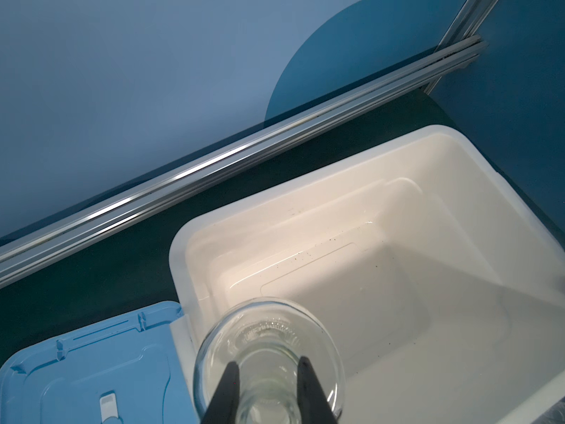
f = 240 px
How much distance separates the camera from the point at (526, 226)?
Around 23.6 centimeters
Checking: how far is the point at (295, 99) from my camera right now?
Around 38.9 centimeters
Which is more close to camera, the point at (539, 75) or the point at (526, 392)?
The point at (526, 392)
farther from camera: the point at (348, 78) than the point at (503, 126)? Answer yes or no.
No
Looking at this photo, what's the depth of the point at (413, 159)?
Around 28.0 centimeters
